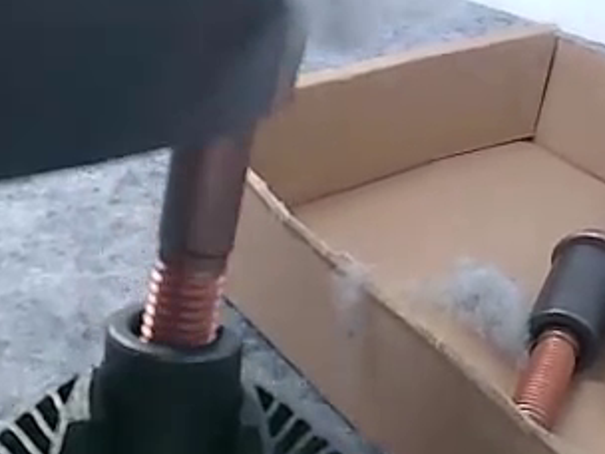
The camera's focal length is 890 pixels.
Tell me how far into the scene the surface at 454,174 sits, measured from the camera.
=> 28.8 cm, roughly.
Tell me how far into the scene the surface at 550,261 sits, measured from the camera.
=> 25.7 cm, roughly.
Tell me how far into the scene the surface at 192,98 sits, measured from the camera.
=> 7.4 cm, roughly.
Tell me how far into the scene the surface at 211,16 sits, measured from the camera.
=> 7.4 cm, roughly.
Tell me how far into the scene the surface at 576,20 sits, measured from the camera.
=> 42.1 cm, roughly.
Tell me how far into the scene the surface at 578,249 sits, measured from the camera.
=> 23.9 cm, roughly.
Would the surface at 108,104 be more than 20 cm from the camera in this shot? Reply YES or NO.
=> NO
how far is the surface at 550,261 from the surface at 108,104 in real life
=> approx 21.1 cm
